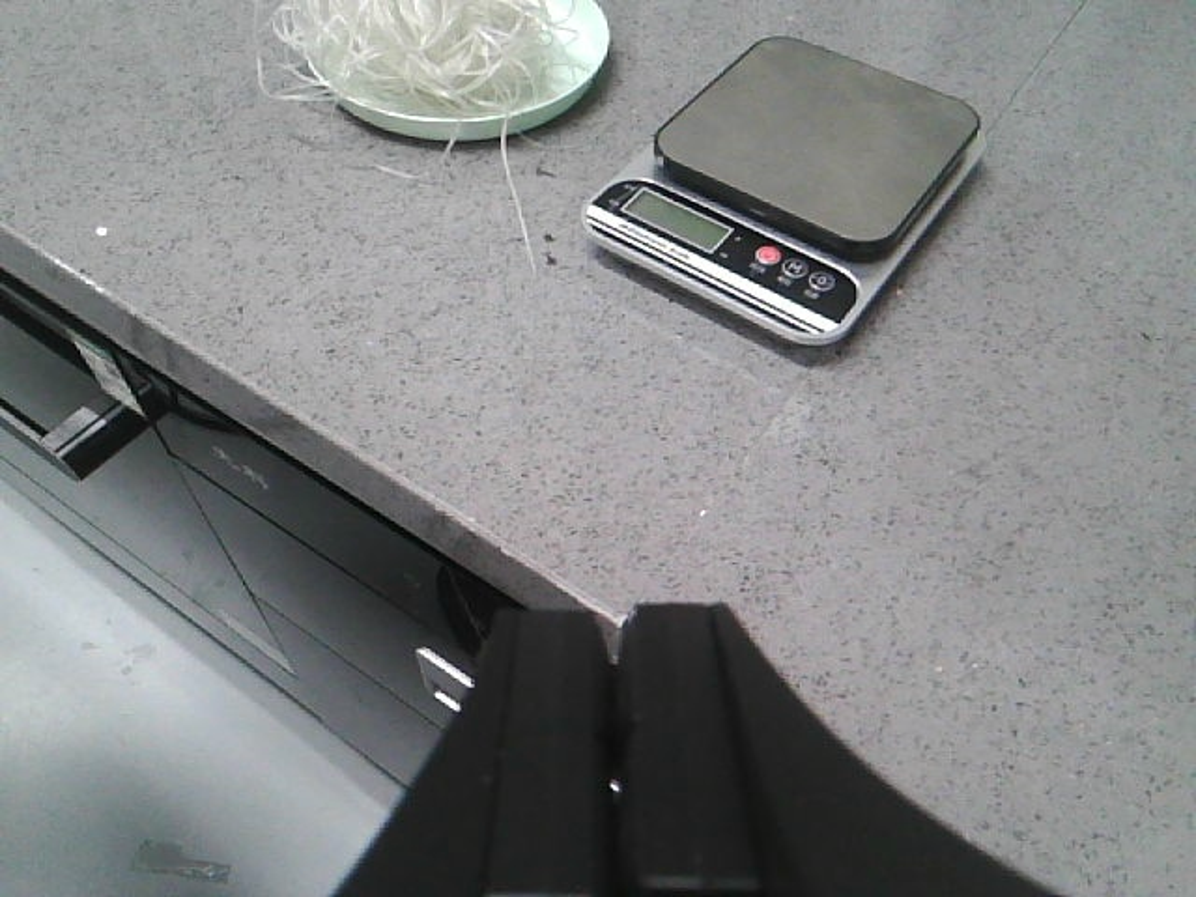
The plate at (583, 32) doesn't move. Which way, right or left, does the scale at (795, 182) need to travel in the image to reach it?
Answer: left
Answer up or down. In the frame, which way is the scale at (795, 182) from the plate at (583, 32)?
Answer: down
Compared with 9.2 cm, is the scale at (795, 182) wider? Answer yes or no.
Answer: yes
